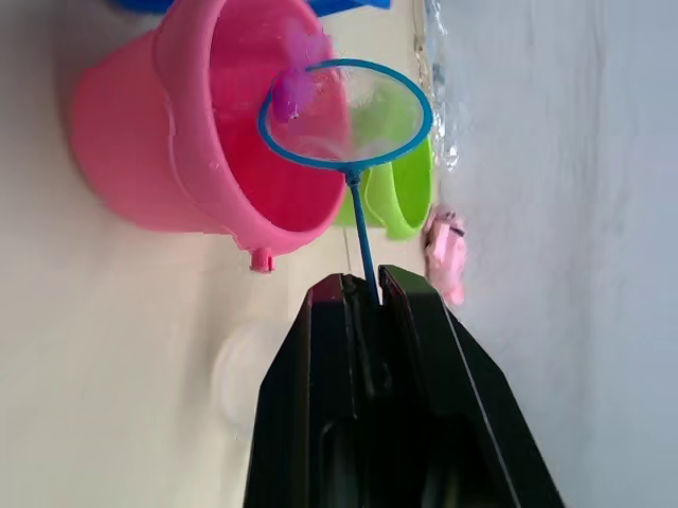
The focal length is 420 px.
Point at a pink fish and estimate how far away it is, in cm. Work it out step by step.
Pixel: (443, 228)
Edges: (443, 206), (448, 302)
Apparent size = √((448 − 443)² + (302 − 206)²) = 96 px
True size ≈ 17.4 cm
Distance = focal length × true size / apparent size = 420 × 17.4 / 96 = 76.1 cm
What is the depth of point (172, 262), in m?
0.24
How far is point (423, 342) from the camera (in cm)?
6.4
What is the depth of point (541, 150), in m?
0.71
